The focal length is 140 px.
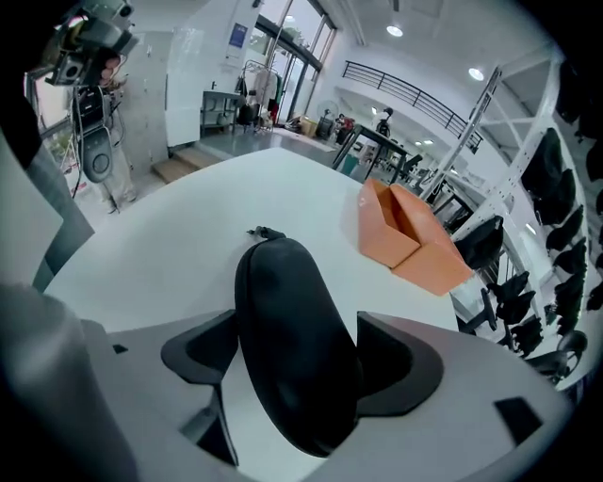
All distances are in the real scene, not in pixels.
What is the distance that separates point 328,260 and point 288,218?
9.2 cm

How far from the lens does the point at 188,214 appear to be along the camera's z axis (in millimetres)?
174

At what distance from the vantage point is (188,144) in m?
1.424

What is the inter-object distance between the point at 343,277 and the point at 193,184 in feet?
0.971

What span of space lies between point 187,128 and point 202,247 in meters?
2.152

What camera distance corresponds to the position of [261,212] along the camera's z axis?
0.221 metres

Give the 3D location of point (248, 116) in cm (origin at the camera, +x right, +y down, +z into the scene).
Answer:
(-87.8, -216.0, 191.0)

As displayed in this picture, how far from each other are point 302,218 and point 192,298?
0.630 feet

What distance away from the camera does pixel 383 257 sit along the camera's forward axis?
0.204 m

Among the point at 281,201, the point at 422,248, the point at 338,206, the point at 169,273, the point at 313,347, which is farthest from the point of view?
the point at 338,206

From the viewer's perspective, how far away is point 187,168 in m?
1.188

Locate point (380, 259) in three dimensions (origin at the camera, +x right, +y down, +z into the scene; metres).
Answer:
(0.132, 0.031, 0.211)

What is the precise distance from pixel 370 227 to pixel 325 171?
0.996 feet

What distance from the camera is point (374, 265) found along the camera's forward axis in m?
0.215

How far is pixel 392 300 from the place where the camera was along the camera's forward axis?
7.03 inches

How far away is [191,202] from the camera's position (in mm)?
188

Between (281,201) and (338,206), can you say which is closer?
(281,201)

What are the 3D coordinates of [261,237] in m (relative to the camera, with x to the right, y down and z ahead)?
(-0.051, -0.004, 0.187)

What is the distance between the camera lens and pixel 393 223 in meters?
0.322

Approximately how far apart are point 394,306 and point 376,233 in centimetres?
11.0

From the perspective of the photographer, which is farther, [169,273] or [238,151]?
[238,151]

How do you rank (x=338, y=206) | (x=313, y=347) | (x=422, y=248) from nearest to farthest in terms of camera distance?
(x=313, y=347), (x=422, y=248), (x=338, y=206)

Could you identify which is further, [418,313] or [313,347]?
[418,313]
